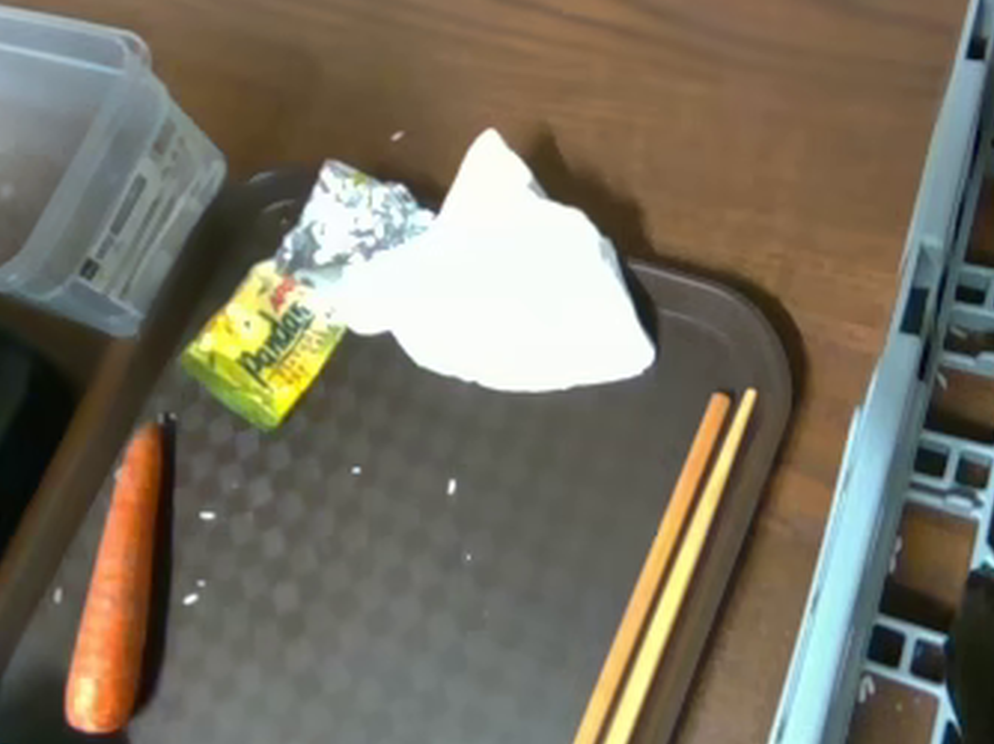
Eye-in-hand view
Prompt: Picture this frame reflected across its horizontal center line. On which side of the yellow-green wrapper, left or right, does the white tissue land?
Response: right

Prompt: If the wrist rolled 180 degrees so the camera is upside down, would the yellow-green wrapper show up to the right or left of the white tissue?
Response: right

